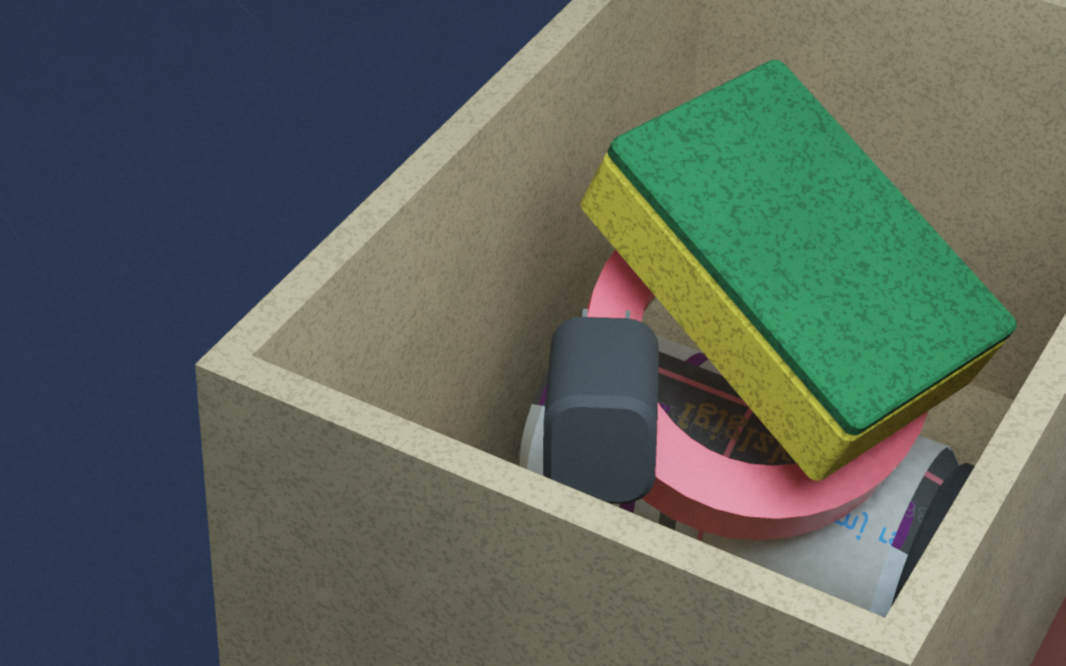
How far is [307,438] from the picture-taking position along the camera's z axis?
58.3 cm

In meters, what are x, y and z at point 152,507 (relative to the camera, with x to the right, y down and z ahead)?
(-0.297, 0.136, 1.764)

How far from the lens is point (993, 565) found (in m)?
0.585

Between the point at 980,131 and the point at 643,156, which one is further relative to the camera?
the point at 980,131

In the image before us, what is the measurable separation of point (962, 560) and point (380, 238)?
19.1 centimetres

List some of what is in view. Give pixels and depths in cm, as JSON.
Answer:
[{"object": "plug", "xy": [602, 408], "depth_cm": 61.6}]

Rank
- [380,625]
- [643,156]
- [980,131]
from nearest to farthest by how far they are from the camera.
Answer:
[380,625] → [643,156] → [980,131]

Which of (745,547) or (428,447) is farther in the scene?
(745,547)

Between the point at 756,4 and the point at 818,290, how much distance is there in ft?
0.590

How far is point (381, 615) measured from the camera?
0.612 m

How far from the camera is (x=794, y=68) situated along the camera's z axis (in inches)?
31.64

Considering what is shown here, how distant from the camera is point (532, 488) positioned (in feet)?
1.833

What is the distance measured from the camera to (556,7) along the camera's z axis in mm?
2329

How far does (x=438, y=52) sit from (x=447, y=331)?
1582mm

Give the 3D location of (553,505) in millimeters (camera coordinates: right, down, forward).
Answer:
(5, 42, 554)

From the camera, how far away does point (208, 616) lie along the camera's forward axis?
5.513ft

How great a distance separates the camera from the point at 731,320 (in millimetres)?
648

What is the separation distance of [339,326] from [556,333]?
0.064 metres
